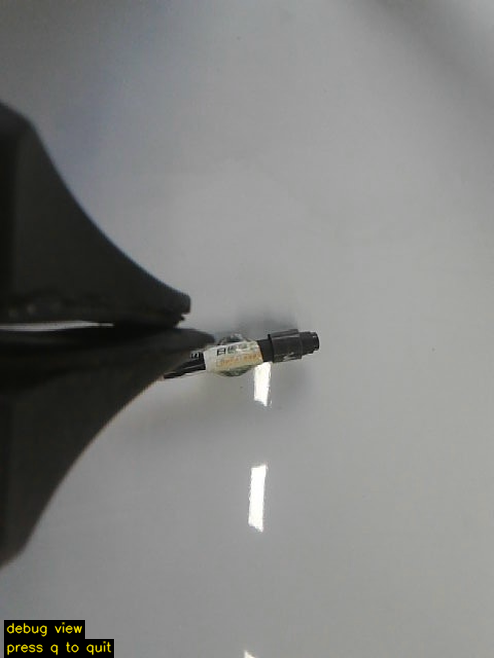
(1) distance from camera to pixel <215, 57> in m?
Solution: 0.361
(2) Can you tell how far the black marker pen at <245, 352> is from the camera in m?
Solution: 0.351
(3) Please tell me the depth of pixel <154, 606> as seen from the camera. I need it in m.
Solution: 0.358
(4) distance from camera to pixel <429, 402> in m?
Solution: 0.386
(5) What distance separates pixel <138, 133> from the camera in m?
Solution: 0.356
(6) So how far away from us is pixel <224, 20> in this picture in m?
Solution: 0.361
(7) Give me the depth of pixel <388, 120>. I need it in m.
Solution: 0.377
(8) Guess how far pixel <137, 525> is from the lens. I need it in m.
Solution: 0.358
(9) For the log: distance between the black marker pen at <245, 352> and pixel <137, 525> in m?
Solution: 0.145
